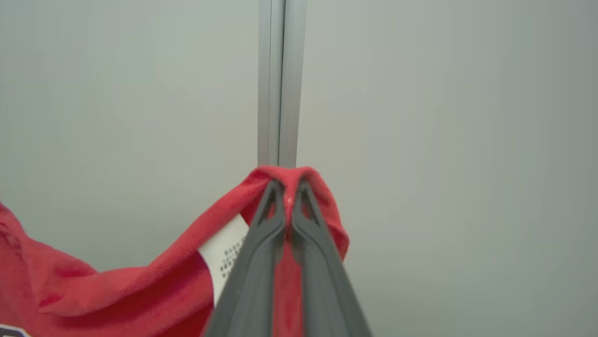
If I drew a straight line from point column 413, row 157 to point column 443, row 21, how long would it be? Use centimeters. Tell me briefly.
Answer: approx 18.9 cm
Out of point column 552, row 20 and point column 502, row 180, which is closer in? Tell me briefly.
Answer: Point column 552, row 20, it seems.
How far into the scene is point column 579, row 185, counting from the camera? Use centimeters. Answer in a sentence.
Answer: Point column 579, row 185 sits about 38.1 cm away.
